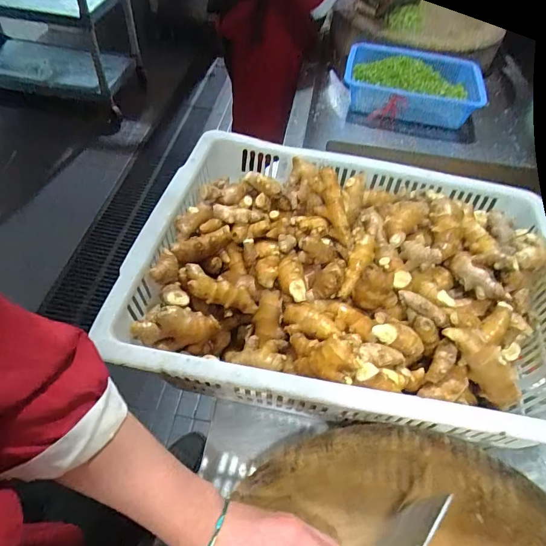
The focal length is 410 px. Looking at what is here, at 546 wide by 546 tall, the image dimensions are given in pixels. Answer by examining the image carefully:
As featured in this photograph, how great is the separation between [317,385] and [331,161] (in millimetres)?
323

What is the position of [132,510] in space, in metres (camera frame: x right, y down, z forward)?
(-0.107, 0.182, 0.312)

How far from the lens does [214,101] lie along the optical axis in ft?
6.07

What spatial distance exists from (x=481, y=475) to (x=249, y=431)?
0.815ft

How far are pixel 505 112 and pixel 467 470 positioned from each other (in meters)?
0.88

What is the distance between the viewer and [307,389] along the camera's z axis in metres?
0.35

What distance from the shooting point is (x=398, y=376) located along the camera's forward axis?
41.2 centimetres

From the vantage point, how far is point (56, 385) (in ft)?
0.93

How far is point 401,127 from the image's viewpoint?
87.7 cm

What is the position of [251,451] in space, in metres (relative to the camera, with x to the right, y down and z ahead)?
(-0.025, 0.206, 0.472)

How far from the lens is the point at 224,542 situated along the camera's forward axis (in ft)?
1.03

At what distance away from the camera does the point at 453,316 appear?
0.42 metres

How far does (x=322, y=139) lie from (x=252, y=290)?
46.8 centimetres

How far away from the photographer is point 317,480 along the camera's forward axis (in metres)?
0.40

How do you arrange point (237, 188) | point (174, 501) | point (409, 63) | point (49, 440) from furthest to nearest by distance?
point (409, 63) > point (237, 188) > point (174, 501) > point (49, 440)

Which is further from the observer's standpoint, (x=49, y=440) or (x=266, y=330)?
(x=266, y=330)

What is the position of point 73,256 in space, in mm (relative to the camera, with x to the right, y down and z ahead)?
(-662, -53, 1361)

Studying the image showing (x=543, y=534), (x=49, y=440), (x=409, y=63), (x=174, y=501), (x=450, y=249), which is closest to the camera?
(x=49, y=440)

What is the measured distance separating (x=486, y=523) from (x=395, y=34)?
3.300 feet

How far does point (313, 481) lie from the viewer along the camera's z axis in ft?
1.31

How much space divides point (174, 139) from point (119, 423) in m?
1.75

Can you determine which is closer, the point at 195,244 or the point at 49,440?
the point at 49,440

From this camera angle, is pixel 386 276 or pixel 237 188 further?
pixel 237 188
